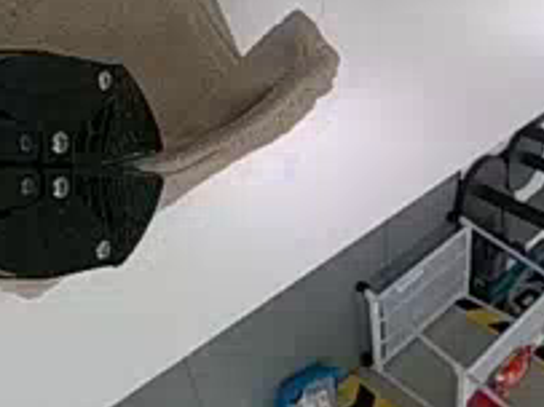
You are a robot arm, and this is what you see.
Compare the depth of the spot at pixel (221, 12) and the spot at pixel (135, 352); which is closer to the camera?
spot at pixel (221, 12)

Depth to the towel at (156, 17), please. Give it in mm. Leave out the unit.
350

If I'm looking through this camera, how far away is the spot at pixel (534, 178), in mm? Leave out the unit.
2591

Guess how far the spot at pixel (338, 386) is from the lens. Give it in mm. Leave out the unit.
2281

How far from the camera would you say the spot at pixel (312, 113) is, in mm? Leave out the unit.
460

